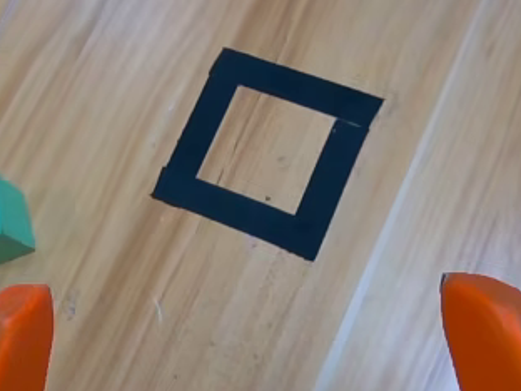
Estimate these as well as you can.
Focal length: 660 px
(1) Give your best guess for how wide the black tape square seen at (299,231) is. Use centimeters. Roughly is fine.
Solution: 10 centimeters or so.
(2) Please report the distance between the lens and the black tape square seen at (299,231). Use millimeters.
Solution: Roughly 364 millimeters from the viewpoint.
